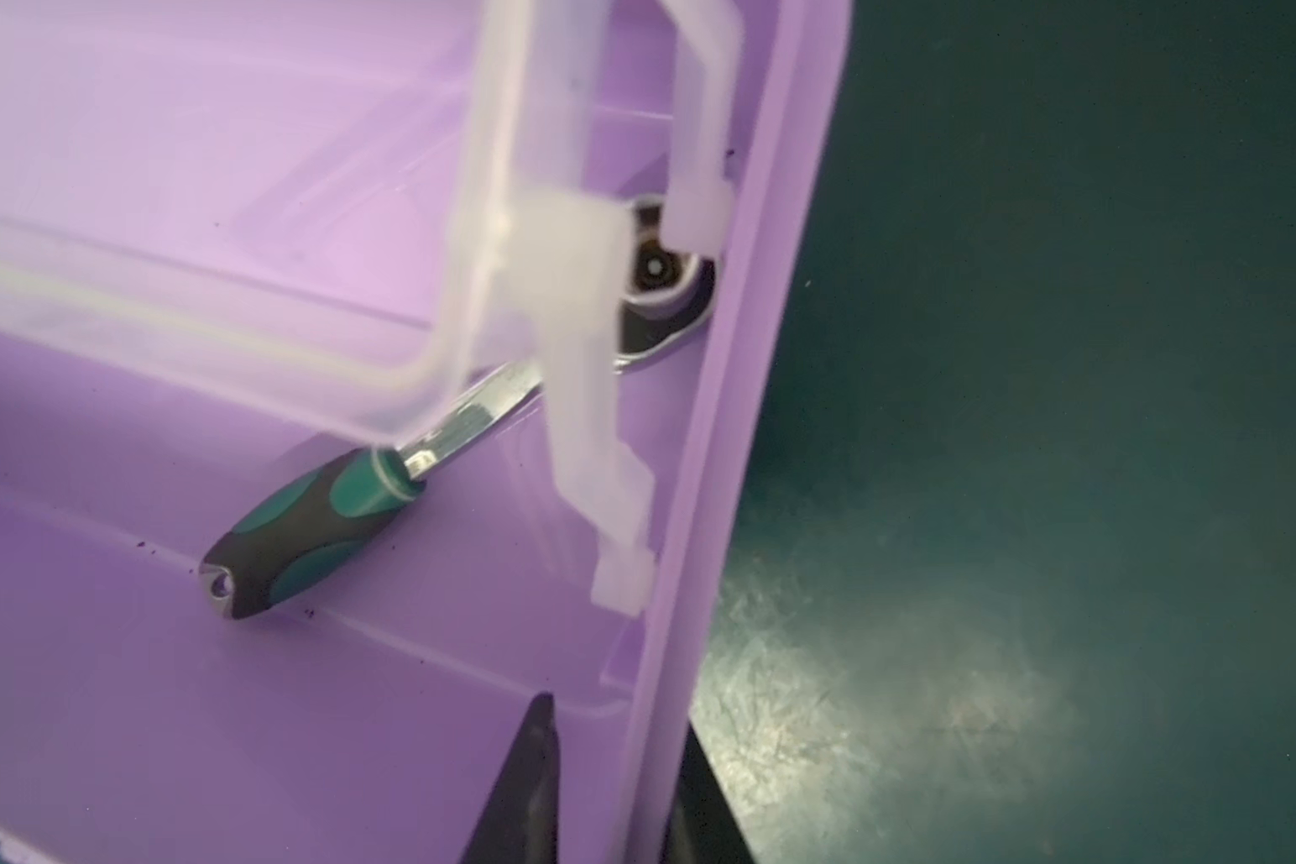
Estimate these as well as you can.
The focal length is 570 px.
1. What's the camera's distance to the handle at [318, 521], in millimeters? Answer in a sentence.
The handle at [318, 521] lies at roughly 137mm from the camera.
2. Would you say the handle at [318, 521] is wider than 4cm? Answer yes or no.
no
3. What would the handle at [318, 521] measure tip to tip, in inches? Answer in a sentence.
The longest measurement of the handle at [318, 521] is around 2.4in.
